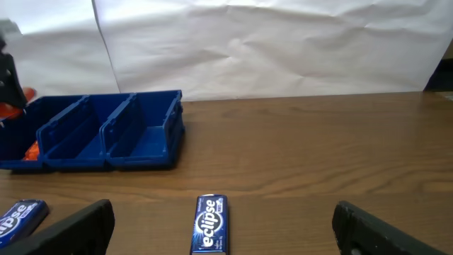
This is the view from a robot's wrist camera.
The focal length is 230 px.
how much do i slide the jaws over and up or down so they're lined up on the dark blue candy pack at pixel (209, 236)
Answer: 0.7 inches to the left; 5.5 inches down
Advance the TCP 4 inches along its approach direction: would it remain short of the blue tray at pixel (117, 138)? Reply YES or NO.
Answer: YES
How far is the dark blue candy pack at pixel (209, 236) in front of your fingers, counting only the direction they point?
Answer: 3.4 inches
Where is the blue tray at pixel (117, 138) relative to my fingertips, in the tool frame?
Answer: 7.2 inches to the left; 4.6 inches down; 9.8 inches forward
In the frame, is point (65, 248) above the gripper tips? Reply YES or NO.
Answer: NO
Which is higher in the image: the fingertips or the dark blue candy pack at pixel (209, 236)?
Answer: the fingertips
